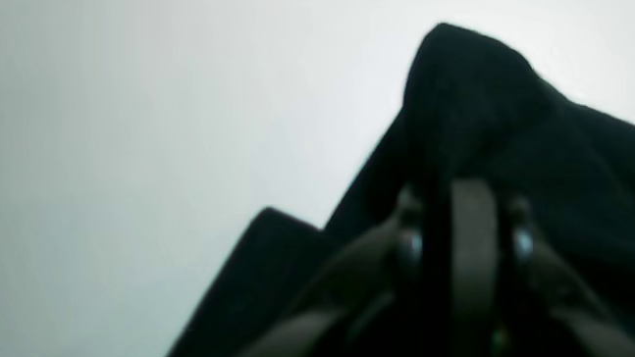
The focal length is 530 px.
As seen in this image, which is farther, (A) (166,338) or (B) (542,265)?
(A) (166,338)

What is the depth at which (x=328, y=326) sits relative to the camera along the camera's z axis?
7.8 cm

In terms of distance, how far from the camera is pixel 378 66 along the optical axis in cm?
17.7

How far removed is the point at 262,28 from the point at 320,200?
61mm

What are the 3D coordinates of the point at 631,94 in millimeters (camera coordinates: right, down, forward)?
(105, -30, 167)

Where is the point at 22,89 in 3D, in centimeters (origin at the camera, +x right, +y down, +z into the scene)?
(-8.2, -2.4, 18.2)

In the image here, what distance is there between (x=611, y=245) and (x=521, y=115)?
0.047 meters

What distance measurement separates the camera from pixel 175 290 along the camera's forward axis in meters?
0.155

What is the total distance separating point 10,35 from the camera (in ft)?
0.621

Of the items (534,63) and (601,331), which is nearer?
(601,331)

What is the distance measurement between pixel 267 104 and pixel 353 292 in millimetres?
99

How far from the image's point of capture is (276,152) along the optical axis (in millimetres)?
168

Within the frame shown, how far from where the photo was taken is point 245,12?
18.8 centimetres

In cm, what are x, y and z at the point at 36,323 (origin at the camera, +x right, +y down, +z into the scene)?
(-7.1, 3.8, 15.5)

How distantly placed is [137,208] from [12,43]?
65mm

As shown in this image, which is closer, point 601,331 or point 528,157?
point 601,331

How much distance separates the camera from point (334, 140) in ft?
0.550

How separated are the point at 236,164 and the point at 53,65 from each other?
0.061 meters

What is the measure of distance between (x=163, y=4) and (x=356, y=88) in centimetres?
6.6

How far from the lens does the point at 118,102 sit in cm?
17.8

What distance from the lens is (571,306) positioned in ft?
0.250
